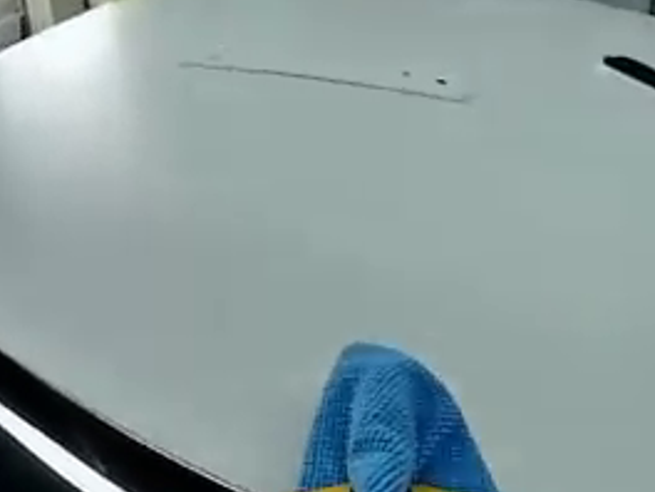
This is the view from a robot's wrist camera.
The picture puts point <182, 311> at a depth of 0.227 metres.
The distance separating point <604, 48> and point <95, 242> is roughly 0.585 metres.
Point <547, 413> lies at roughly 0.175 metres from the camera.
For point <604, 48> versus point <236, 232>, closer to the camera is point <236, 232>.
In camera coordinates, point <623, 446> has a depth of 0.159 metres.
